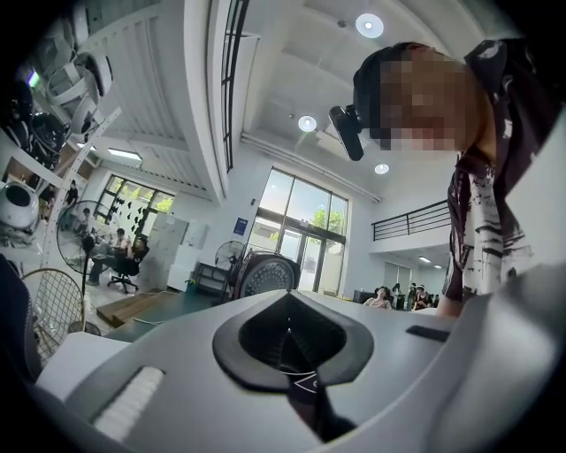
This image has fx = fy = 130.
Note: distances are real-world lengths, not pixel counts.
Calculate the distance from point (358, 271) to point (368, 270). The segment joining point (358, 271) and point (368, 270) has a length of 0.57 m.
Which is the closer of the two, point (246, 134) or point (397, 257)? Between point (246, 134) and point (397, 257), the one more in the foreground is point (246, 134).
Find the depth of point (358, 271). The distance from the camera to point (358, 271) is 4.45 m.
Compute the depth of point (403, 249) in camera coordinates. Relative to the camera, point (403, 249) sits at a depth of 3.62 m.
